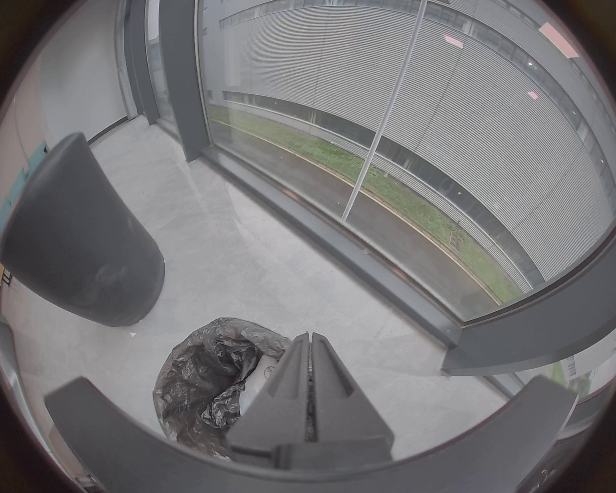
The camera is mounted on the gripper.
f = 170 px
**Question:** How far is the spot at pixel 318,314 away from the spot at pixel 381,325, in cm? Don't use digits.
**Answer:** Nineteen centimetres

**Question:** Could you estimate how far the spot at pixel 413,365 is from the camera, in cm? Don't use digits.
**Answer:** Thirty-seven centimetres

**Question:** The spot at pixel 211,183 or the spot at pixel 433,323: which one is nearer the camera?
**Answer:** The spot at pixel 433,323

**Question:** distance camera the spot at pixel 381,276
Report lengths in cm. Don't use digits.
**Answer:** Forty-six centimetres

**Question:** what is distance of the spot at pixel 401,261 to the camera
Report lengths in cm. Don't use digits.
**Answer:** Forty-six centimetres

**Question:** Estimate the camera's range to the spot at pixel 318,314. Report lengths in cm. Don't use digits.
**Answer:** Forty-three centimetres

